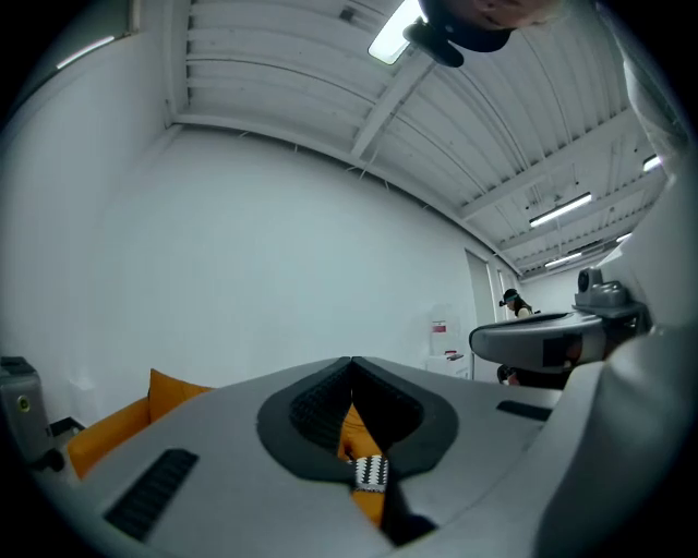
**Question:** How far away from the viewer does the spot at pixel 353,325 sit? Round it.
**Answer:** I'd say 1.1 metres.

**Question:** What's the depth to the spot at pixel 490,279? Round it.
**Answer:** Estimated at 2.6 metres.

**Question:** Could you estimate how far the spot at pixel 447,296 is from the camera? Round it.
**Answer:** It's 1.7 metres away.

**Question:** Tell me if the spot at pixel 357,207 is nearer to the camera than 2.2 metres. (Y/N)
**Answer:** Y.

